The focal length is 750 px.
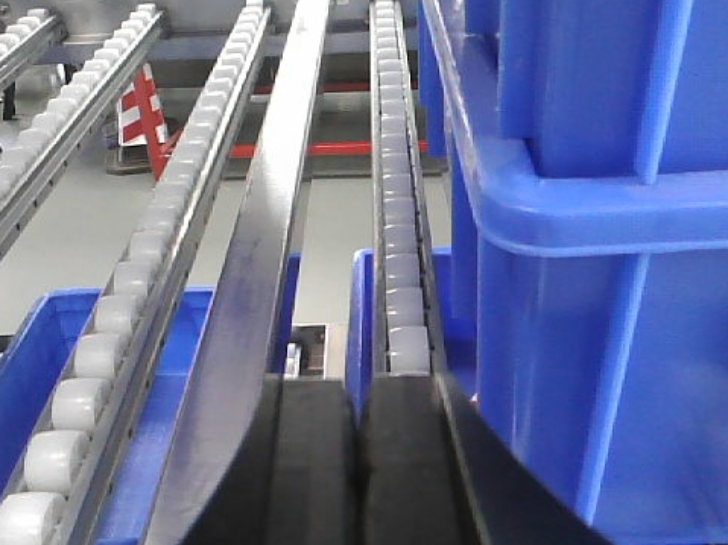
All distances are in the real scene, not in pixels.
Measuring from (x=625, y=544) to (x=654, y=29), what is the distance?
0.202m

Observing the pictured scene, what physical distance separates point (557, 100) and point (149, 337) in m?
0.329

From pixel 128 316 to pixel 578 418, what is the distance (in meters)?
0.276

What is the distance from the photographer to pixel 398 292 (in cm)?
45.8

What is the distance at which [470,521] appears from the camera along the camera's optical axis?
0.079 m

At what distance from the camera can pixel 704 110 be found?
8.10 inches

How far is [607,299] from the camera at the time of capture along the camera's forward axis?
231 millimetres

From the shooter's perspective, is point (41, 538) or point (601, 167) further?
point (41, 538)

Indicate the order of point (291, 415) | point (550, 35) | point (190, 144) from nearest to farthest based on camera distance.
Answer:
point (291, 415) < point (550, 35) < point (190, 144)

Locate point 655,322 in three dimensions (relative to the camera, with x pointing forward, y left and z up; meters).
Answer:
(0.235, -0.089, -0.015)

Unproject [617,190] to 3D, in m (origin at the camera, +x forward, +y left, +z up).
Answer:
(0.205, -0.069, 0.022)

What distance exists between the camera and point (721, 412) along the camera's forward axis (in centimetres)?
26.3

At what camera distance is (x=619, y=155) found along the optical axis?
212 mm

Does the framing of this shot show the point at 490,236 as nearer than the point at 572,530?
No

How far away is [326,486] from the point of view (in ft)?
0.286

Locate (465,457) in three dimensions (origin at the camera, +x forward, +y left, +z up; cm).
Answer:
(9.0, -1.2, -2.2)

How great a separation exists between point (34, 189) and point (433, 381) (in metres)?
0.604

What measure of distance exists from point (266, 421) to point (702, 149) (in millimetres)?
163

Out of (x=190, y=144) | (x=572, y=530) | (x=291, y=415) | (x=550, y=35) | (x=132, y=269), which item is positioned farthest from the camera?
(x=190, y=144)

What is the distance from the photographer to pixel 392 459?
0.307 ft

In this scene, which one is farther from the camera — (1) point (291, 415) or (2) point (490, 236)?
(2) point (490, 236)

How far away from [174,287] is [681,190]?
0.389 meters

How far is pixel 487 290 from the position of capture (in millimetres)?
264
